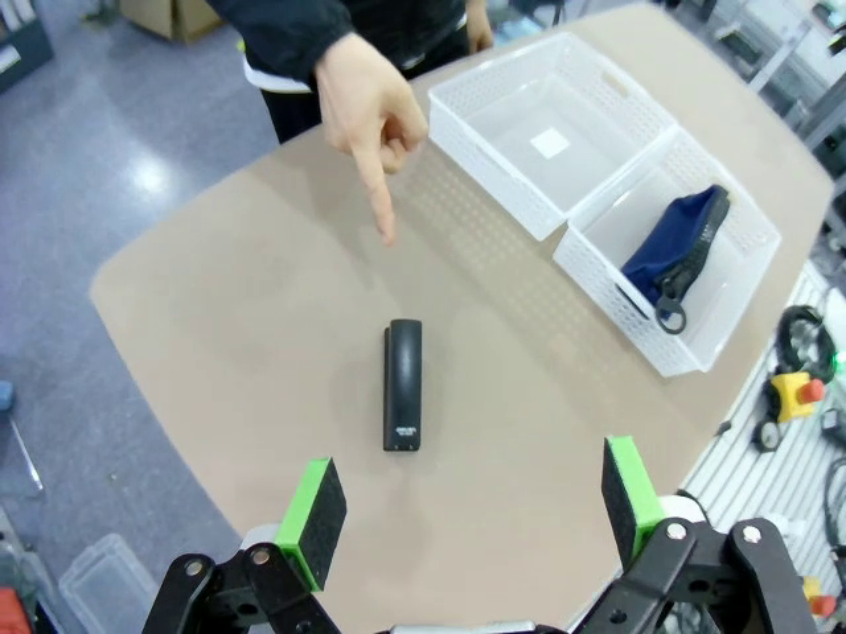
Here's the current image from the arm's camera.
Work out how long the stapler at (403,383) is. -> 115 millimeters
What would you say the width of the stapler at (403,383) is? -> 32 millimeters
